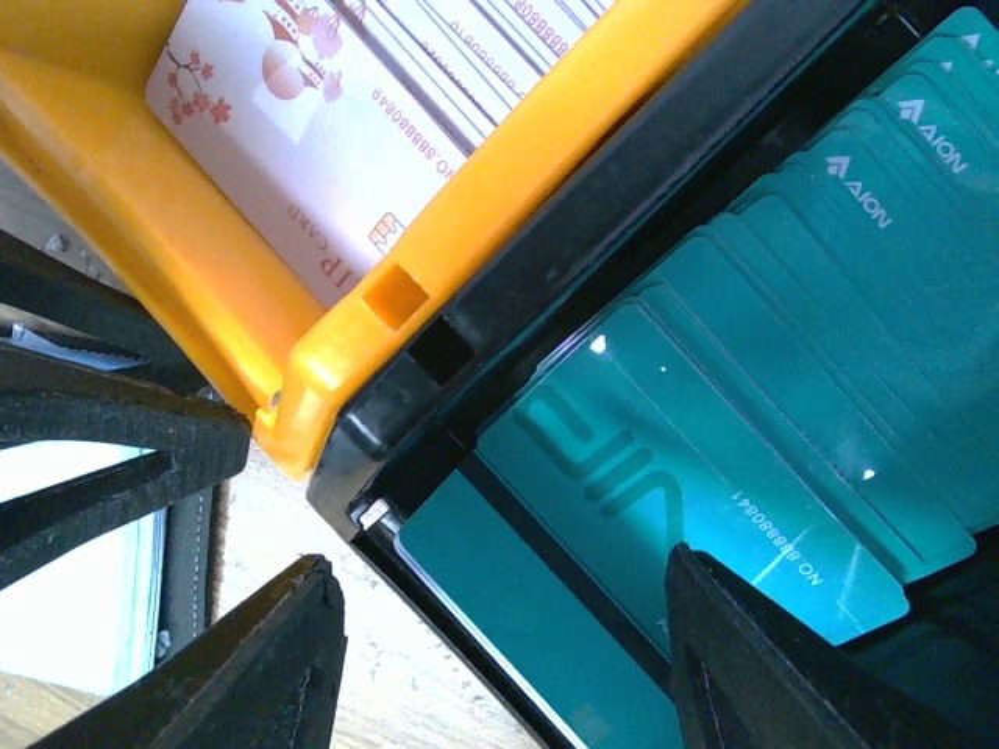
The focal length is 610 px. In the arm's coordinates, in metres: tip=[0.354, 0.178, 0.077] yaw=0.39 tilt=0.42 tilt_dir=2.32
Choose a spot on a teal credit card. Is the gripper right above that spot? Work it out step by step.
Teal credit card: at (494, 584)
Going straight down, the gripper lands at: (535, 506)
Error right in the image ≈ -0.008 m
Error up in the image ≈ -0.013 m
Image right, in the arm's axes = (cos(yaw), sin(yaw)) = (cos(0.39), sin(0.39)) = (0.925, 0.380)
Image up, in the arm's axes = (-sin(yaw), cos(yaw)) = (-0.380, 0.925)
Move = error right × image right + error up × image up = -0.008 × (0.925, 0.380) + (-0.013) × (-0.380, 0.925) = (-0.002, -0.015) m
Target = tip + move = (0.354, 0.178) + (-0.002, -0.015) = (0.352, 0.163) m
Length of the move = √((-0.002)² + (-0.015)²) = 0.015 m
Lined up (within 0.02 m)? 0.015 < 0.02, so yes
